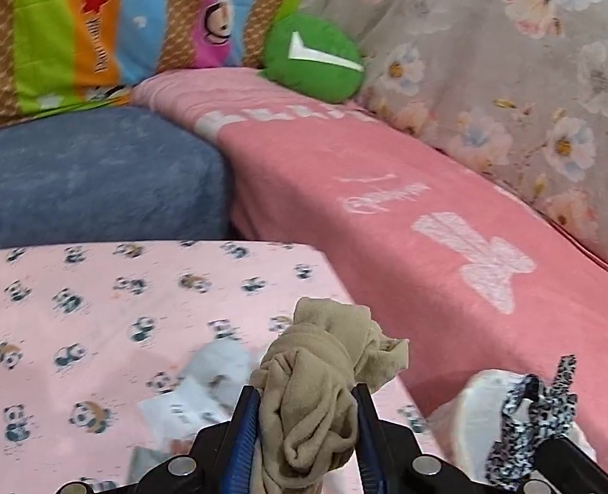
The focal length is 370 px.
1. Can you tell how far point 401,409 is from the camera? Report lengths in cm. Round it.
roughly 35 centimeters
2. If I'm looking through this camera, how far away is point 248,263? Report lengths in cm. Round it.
roughly 47 centimeters
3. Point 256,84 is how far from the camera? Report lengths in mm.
roughly 1046 millimeters
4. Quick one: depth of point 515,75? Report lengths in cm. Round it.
roughly 84 centimeters
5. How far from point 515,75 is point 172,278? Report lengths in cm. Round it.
roughly 101 centimeters
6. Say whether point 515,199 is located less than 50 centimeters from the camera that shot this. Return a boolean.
false
